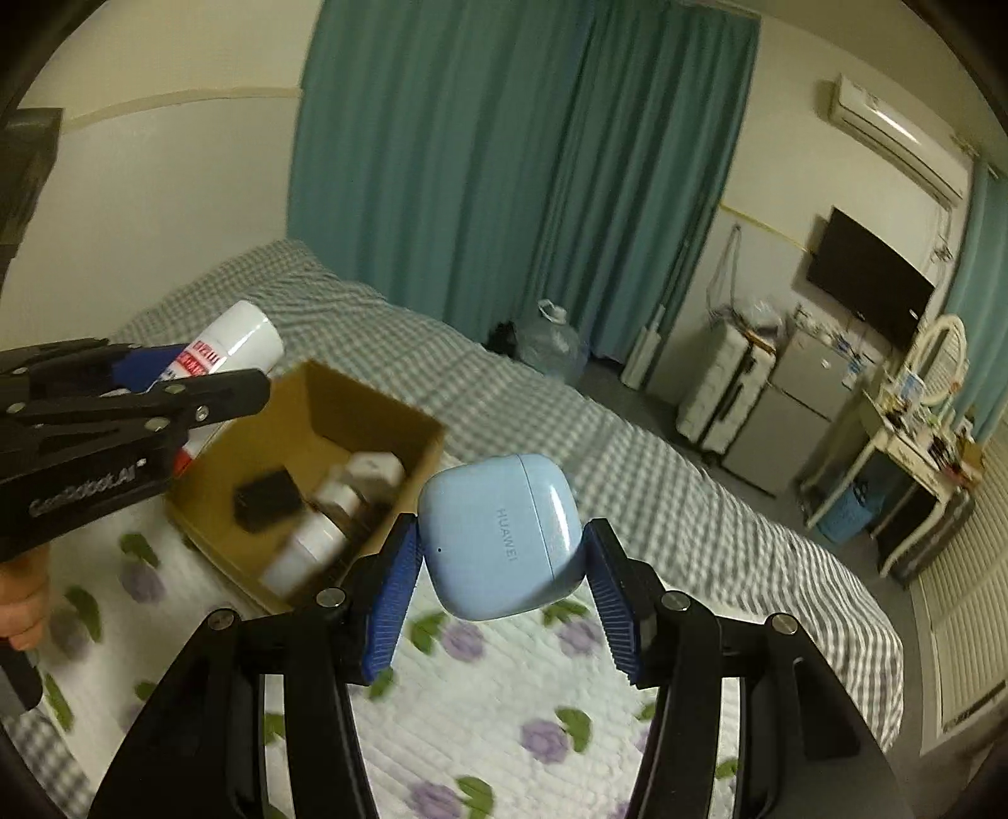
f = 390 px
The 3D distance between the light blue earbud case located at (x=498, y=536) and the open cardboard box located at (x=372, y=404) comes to 31.4cm.
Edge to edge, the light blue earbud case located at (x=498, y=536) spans 4.2cm.
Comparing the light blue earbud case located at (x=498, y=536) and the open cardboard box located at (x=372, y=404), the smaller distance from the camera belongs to the light blue earbud case.
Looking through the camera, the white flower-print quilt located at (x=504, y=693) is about 28.1cm away.
